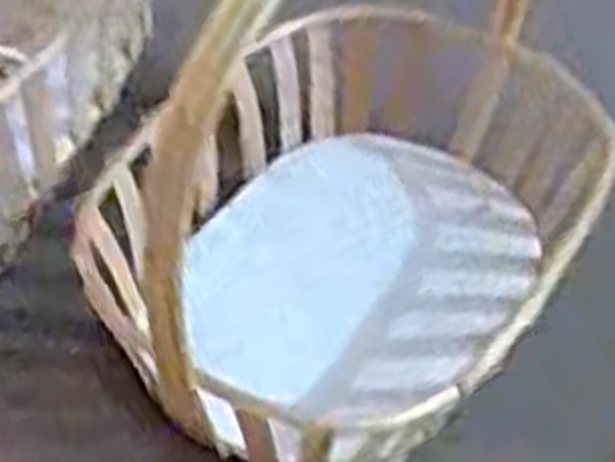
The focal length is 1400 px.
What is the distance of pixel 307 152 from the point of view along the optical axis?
3.578 ft

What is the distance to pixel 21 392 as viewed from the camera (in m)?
0.945

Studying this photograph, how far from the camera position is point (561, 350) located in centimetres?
99.0

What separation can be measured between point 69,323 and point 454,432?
10.66 inches

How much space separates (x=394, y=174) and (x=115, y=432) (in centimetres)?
30.0

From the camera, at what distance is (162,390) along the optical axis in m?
0.829

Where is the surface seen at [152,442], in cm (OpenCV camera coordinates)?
(-10.1, 13.8, 91.5)

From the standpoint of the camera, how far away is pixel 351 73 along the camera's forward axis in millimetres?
1109

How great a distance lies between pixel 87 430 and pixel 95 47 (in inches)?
10.02

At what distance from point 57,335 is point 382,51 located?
346 millimetres

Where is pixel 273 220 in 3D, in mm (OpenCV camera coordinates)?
(-26, -8, 1053)

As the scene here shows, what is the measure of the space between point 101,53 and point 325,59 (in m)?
0.237

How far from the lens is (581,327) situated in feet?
3.304

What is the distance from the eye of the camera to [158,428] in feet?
3.022

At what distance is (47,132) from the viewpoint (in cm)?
88.8

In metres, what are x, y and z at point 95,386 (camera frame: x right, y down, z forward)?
(-0.144, 0.105, 0.947)

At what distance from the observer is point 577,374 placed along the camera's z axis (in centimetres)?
97.5

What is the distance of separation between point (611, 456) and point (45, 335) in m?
0.386
